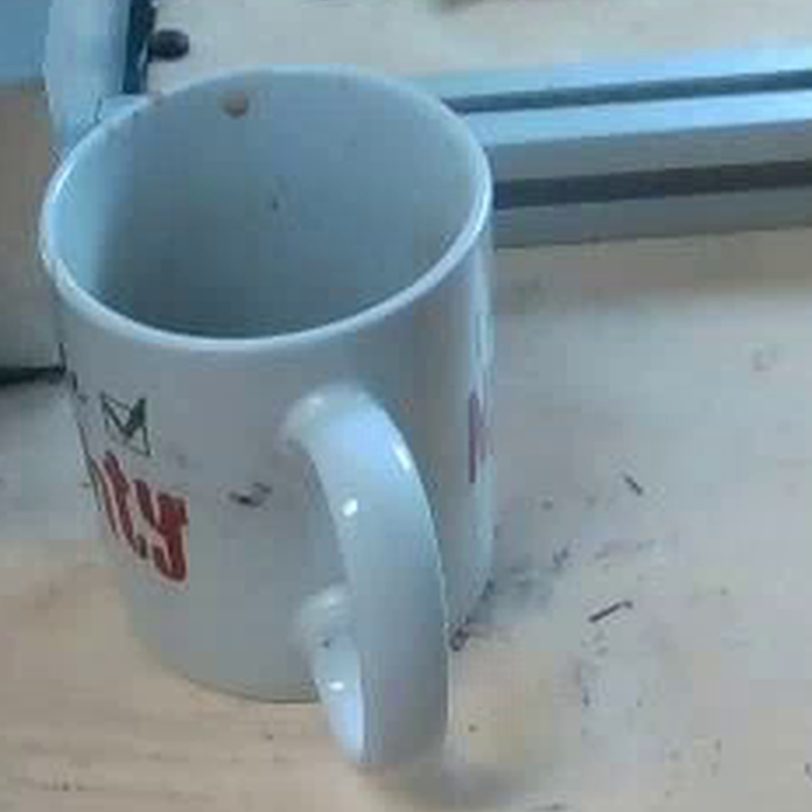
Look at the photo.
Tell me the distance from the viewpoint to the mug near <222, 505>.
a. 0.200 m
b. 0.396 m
b. 0.396 m
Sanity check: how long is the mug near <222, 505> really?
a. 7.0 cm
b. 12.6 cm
b. 12.6 cm
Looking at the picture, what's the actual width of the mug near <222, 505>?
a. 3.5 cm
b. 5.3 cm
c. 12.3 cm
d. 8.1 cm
d. 8.1 cm
